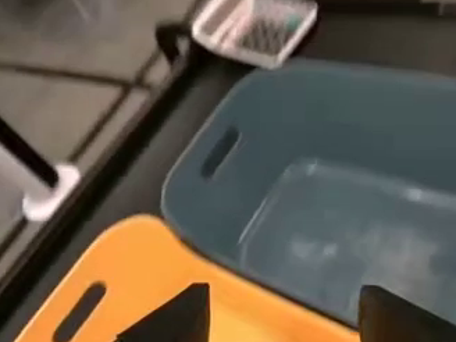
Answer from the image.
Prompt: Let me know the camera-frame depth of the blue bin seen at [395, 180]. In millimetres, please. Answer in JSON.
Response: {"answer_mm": 438}

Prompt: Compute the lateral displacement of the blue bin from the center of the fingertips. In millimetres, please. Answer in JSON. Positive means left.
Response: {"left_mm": -137}

